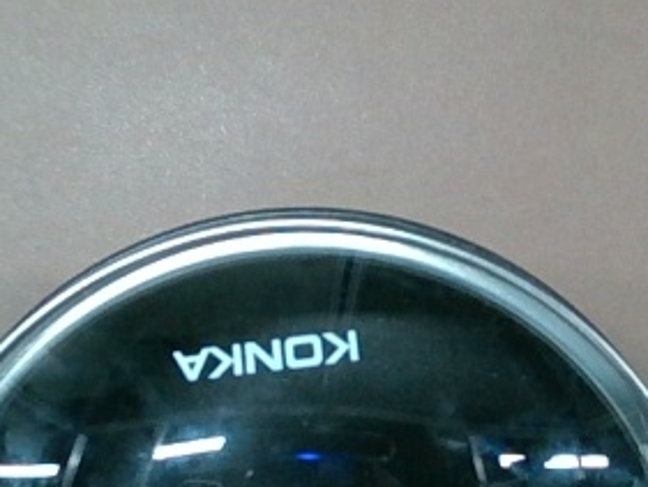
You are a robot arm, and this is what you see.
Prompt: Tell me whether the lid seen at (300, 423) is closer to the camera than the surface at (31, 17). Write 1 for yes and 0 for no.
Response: 1

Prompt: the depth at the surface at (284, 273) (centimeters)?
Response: 17.3

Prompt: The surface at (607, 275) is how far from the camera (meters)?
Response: 0.264

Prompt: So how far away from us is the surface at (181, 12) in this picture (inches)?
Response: 10.6

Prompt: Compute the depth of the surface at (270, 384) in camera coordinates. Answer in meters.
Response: 0.170

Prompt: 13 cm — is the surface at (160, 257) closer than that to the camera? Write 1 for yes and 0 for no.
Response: 0

